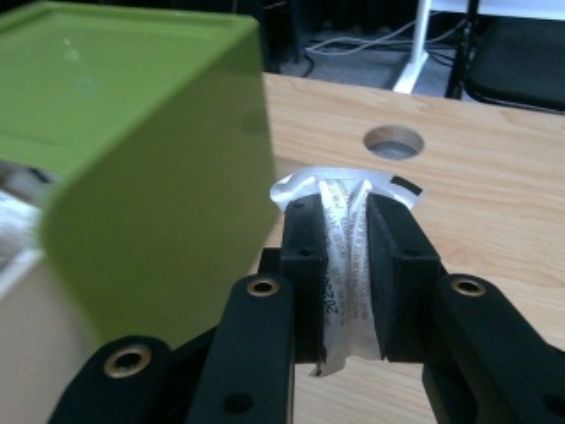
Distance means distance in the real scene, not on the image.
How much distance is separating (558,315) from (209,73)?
213 mm

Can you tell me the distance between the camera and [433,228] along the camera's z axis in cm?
24.7

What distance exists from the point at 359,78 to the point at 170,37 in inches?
63.72

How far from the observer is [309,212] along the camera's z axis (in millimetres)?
97

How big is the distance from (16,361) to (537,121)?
385 mm

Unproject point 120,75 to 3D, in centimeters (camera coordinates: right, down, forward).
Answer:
(-6.4, -5.5, 15.7)

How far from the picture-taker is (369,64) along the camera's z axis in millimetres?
1765

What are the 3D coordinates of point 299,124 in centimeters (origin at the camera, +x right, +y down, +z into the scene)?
(1.6, -7.9, 34.8)

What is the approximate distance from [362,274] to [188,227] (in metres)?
0.091

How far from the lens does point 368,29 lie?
6.525 feet

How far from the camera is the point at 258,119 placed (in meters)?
0.203

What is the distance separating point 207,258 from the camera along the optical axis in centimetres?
18.1

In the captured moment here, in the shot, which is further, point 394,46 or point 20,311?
point 394,46

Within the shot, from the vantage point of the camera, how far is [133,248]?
0.432 feet

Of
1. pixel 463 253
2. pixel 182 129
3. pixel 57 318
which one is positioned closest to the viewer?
pixel 57 318

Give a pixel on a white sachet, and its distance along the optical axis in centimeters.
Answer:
[346,265], 9.2 centimeters

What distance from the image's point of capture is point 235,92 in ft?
0.573

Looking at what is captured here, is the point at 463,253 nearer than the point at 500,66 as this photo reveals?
Yes
